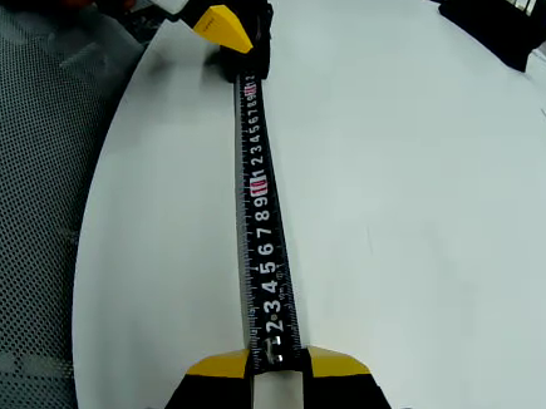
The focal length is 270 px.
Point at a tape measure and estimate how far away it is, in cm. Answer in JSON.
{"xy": [269, 305], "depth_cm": 12.6}
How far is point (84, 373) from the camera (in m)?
0.12
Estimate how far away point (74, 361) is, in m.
0.12
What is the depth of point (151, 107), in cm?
21.5
